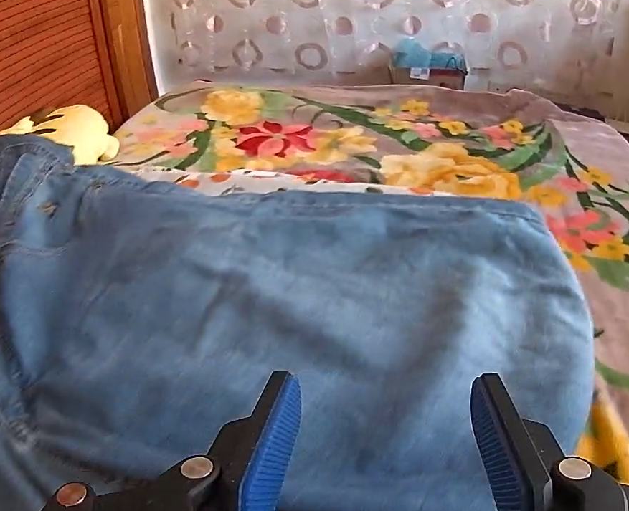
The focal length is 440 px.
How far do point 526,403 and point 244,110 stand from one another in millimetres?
1126

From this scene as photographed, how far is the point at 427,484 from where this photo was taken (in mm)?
152

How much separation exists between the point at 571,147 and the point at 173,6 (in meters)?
1.932

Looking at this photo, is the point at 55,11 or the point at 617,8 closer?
the point at 55,11

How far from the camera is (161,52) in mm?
2088

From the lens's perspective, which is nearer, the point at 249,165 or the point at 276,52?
the point at 249,165

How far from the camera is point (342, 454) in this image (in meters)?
0.167

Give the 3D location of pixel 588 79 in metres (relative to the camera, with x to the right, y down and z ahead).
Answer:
(1.160, -0.795, 1.583)

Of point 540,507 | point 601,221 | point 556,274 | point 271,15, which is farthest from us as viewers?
point 271,15

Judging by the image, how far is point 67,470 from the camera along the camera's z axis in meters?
0.167

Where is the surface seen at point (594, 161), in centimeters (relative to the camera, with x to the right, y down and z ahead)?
(64.6, -23.2, 88.8)

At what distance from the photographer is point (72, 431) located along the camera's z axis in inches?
7.13

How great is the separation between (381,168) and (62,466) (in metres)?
0.796

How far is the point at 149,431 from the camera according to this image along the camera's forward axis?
0.178 m

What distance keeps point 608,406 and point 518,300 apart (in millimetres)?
316

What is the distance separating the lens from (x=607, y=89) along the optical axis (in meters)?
1.574

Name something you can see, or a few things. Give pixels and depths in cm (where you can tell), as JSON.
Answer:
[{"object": "floral blanket", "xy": [604, 228], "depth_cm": 67.8}, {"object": "box", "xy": [432, 75], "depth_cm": 167.7}, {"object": "pants", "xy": [282, 300]}]

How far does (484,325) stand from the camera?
0.204 meters
